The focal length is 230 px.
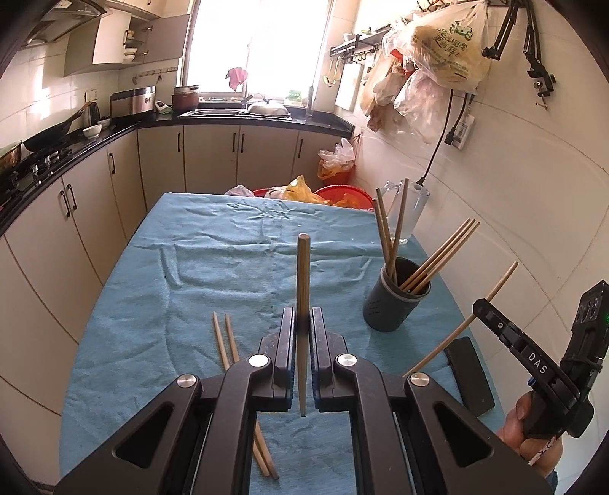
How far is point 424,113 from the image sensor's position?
58.5 cm

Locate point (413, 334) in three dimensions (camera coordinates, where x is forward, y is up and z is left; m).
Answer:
(0.360, -0.141, -0.195)

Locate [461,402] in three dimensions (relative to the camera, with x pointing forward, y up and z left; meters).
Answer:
(0.255, -0.241, -0.258)

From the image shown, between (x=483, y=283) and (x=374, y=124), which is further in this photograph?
(x=374, y=124)

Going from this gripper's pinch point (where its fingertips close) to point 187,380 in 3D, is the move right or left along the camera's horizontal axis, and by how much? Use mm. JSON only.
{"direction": "left", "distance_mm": 36}

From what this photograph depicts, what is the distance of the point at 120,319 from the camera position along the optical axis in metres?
0.27

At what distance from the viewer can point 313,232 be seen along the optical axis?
0.53 metres

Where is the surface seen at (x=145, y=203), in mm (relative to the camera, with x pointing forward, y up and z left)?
(1459, 384, 1196)

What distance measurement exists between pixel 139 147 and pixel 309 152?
45.99 inches

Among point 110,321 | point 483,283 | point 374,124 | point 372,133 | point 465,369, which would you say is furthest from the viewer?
point 372,133

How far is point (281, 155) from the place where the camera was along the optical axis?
1.41m

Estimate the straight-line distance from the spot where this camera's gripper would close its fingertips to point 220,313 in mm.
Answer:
238

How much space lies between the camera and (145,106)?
3.422 ft

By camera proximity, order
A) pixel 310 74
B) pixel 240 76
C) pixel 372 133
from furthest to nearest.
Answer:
pixel 310 74 > pixel 240 76 > pixel 372 133

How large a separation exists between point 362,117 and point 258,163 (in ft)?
2.35

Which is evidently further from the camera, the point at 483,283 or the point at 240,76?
the point at 240,76

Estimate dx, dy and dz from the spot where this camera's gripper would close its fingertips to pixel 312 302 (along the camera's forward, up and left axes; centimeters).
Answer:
(24.7, -4.6, -1.6)

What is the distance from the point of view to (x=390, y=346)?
1.104 feet

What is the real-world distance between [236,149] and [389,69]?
3.308 ft

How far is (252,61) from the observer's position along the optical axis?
4.574ft

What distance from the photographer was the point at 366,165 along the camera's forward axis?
1164 millimetres

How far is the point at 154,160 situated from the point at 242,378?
1.69 meters

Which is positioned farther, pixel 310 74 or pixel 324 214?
pixel 310 74

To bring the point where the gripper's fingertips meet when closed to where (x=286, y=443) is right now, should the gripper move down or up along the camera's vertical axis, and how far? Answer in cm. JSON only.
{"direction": "down", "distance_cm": 18.4}

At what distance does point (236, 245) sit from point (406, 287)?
1.053 ft

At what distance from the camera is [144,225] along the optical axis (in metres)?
0.43

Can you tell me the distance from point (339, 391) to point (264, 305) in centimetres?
30.1
